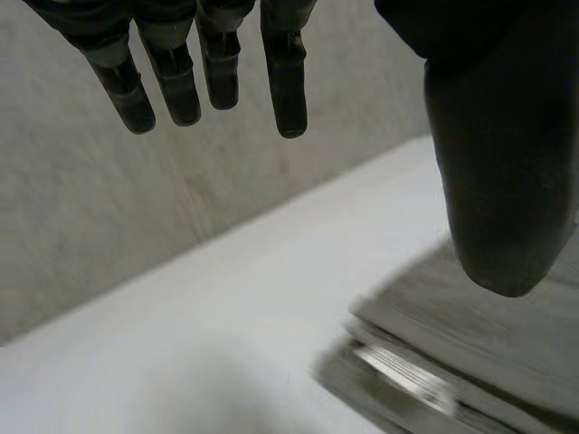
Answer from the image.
The spot at pixel column 405, row 194 lies at roughly 62.0 cm from the camera.
Of the spot at pixel column 71, row 144 and the spot at pixel column 313, row 111, the camera is farther from the spot at pixel column 313, row 111.
The scene depth at the spot at pixel column 14, row 71 is 48.4 cm.
